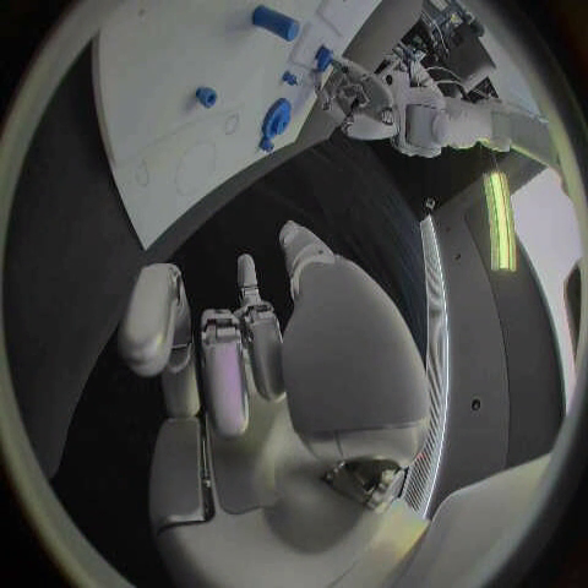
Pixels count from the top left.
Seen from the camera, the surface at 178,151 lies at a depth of 11.8 centimeters.
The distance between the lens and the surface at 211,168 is 18.4 centimeters.
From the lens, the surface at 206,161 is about 16.6 centimeters away.
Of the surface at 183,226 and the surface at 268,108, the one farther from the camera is the surface at 183,226.
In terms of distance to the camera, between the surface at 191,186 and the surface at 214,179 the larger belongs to the surface at 214,179.
